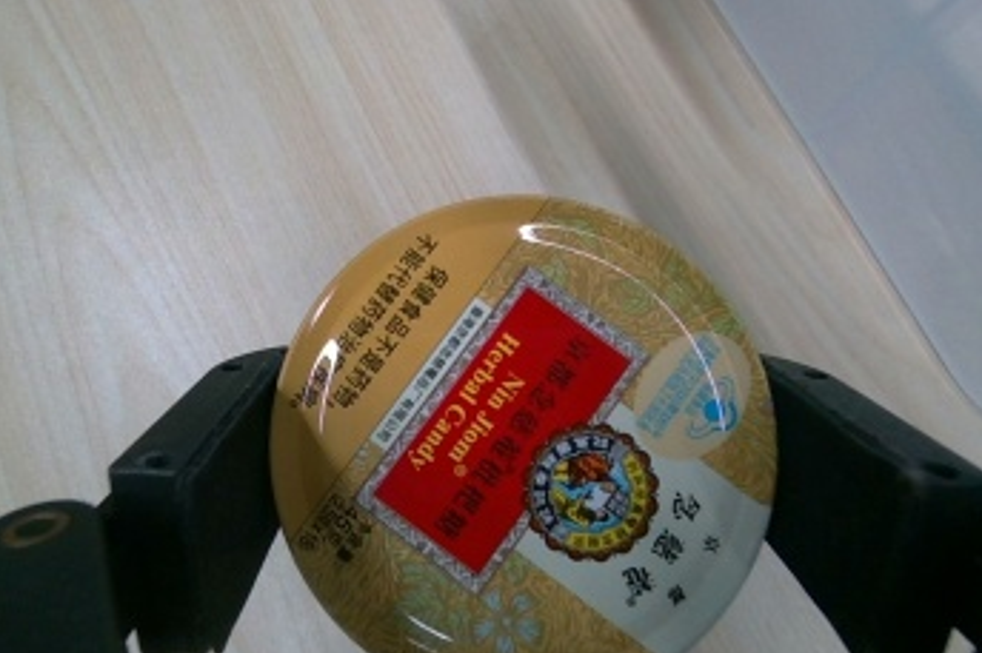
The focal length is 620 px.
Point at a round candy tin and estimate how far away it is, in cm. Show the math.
Position in the image: (523, 429)
Edge pixels: (272, 437), (775, 437)
Span in the image = 775 - 272 = 503 px
Actual span ≈ 6.0 cm
Depth = focal length · actual span / span in the image = 620 · 6.0 / 503 = 7.4 cm
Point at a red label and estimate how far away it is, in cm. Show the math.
Position in the image: (532, 389)
Edge pixels: (426, 533), (579, 326)
Span in the image = √((579 - 426)² + (533 - 326)²) = 257 px
Actual span ≈ 3.0 cm
Depth = focal length · actual span / span in the image = 620 · 3.0 / 257 = 7.2 cm
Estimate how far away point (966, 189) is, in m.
0.149
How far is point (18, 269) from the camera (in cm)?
15.2
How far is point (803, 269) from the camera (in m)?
0.146
